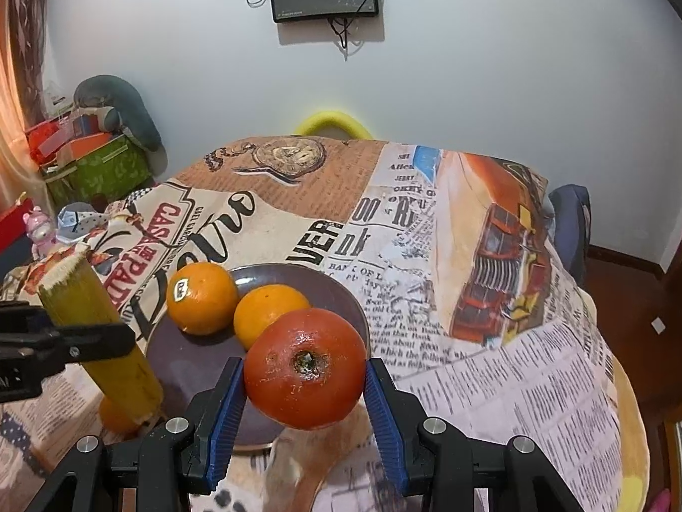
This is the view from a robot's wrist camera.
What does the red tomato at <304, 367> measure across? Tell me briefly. It measures about 4.3 centimetres.
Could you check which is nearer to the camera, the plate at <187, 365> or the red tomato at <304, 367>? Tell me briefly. It's the red tomato.
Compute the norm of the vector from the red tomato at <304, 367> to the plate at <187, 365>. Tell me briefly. Roughly 18.6 centimetres in a straight line.
